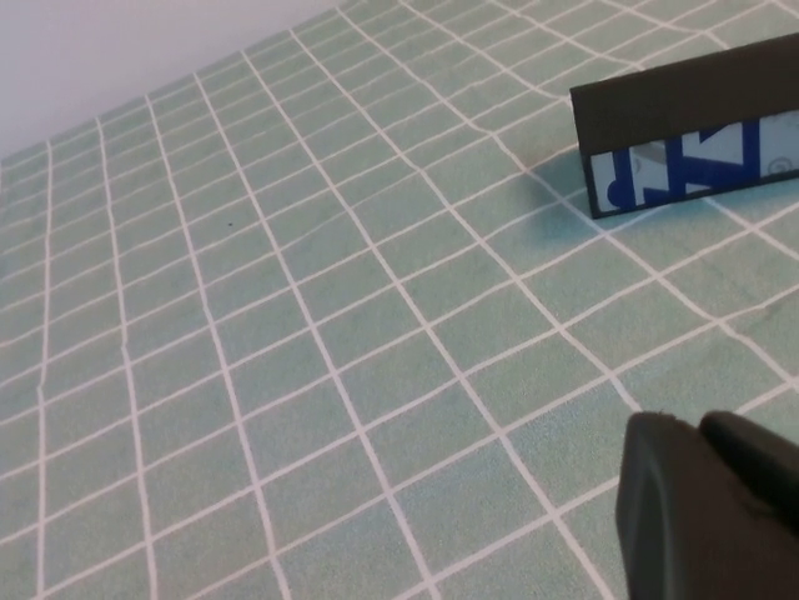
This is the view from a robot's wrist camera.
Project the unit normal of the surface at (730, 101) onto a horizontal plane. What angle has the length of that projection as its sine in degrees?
2
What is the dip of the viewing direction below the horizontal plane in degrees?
38
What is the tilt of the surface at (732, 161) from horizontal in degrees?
86
